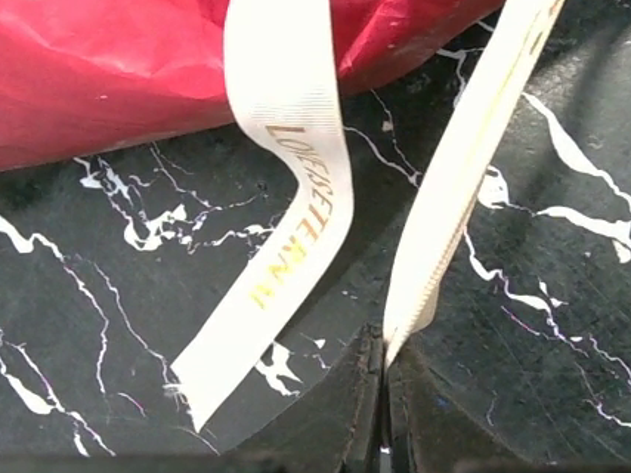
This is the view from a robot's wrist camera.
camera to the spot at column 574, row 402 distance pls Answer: roughly 0.202 metres
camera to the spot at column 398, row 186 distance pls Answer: roughly 0.218 metres
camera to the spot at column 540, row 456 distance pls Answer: roughly 0.208 metres
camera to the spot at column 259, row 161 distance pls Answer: roughly 0.239 metres
